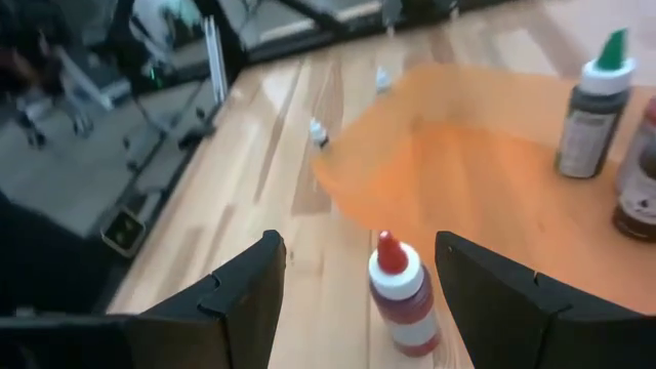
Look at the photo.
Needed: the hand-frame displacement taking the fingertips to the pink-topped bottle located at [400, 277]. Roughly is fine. Right 0.02 metres; down 0.04 metres; forward 0.04 metres.
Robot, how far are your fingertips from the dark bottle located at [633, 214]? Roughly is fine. 0.23 metres.
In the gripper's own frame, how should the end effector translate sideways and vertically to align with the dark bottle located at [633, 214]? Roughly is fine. Right 0.20 metres; down 0.04 metres.
